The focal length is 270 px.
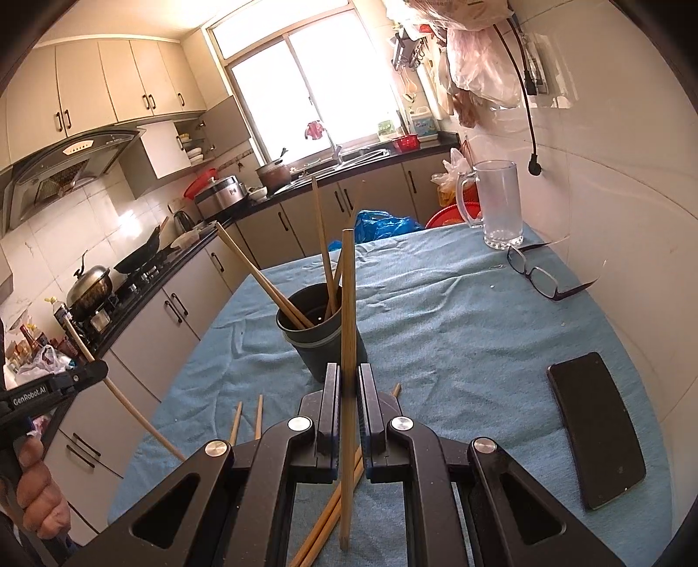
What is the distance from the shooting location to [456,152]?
97.6 centimetres

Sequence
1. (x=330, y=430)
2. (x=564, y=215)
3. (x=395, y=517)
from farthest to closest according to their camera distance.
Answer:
(x=564, y=215) → (x=395, y=517) → (x=330, y=430)

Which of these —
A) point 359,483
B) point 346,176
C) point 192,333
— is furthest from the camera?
point 346,176

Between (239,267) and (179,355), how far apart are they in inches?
28.54

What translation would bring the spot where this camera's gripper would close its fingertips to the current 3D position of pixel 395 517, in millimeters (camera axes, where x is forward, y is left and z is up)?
(38, -41, -145)

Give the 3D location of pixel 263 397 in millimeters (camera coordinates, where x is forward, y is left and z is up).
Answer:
(333, 109, -129)

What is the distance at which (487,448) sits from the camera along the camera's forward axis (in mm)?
58

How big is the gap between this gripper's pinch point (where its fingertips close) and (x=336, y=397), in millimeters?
38

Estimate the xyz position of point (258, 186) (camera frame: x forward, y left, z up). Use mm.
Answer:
(1870, 667, 890)

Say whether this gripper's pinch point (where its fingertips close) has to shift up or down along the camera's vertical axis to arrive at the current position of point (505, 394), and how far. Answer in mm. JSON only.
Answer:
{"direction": "down", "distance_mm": 57}

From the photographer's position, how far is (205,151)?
1.765 m

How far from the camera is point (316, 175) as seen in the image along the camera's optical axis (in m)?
1.678

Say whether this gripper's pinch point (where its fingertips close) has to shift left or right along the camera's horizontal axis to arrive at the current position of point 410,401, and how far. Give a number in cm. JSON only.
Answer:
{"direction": "right", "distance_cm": 6.8}

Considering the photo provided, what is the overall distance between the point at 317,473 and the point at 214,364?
43.6 centimetres

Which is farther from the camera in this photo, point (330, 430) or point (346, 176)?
point (346, 176)

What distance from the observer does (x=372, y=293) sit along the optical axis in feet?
1.448

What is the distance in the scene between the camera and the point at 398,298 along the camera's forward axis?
40.8 cm

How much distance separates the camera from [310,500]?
20.2 cm

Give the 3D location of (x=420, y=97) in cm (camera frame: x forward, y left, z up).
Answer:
(129.8, -48.8, 129.9)

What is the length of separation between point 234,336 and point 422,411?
14.60 inches

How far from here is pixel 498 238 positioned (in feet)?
1.373

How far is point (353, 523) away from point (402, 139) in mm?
1564

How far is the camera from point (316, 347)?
0.886 feet

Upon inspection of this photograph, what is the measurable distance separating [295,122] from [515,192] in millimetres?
1926

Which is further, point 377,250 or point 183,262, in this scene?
point 183,262

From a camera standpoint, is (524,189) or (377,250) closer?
(377,250)

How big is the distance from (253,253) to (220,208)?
38.2 cm
